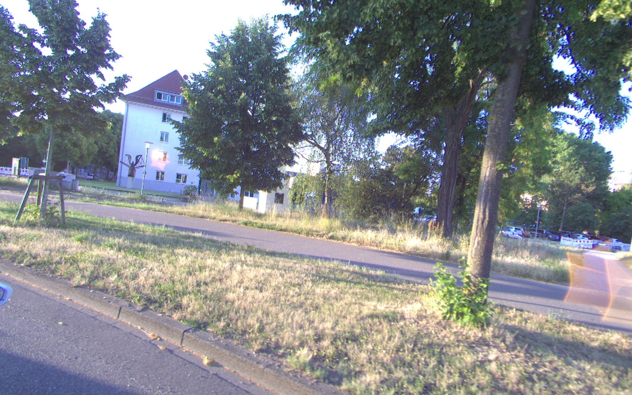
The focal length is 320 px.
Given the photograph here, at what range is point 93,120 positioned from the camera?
336 inches

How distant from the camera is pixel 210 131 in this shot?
48.6 feet

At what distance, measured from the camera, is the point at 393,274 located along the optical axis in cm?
757

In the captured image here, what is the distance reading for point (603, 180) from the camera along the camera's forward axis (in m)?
74.1

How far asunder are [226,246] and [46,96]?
5.25 m

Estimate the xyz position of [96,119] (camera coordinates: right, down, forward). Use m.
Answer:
(-5.76, -2.17, 8.46)

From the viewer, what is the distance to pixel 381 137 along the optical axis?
22.7 ft

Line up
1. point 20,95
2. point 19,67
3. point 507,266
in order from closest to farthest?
point 20,95 → point 19,67 → point 507,266

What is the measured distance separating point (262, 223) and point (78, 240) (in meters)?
7.39

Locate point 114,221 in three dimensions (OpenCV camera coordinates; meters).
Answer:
(-6.31, 0.46, 10.08)

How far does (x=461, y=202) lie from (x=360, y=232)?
394 inches

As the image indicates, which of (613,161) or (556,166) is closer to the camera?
(556,166)

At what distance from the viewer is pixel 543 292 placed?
7.62m

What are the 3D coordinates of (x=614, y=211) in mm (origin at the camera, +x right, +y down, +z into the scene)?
(68336, 1203, 74681)

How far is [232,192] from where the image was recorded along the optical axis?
1867 centimetres

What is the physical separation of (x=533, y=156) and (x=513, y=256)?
3.11 m

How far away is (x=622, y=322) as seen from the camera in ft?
19.4

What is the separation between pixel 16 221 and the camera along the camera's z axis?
7.93 meters

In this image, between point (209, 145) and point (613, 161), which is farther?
point (613, 161)

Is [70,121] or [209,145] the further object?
[209,145]

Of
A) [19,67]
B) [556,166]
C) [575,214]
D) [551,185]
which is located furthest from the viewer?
[551,185]

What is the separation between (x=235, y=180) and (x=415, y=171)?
39.4 ft

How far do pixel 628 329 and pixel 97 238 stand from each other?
34.9 feet
